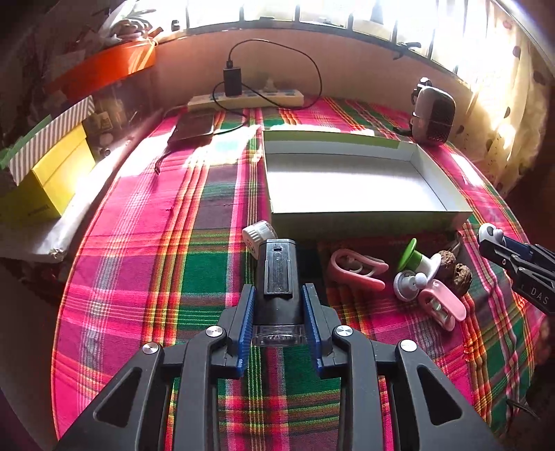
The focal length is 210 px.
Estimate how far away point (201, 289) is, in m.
0.155
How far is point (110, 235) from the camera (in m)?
0.182
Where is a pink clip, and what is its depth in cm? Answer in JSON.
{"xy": [349, 259], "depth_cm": 15.7}
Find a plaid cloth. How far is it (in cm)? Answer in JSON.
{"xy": [162, 259], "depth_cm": 16.9}
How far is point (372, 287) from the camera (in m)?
0.146
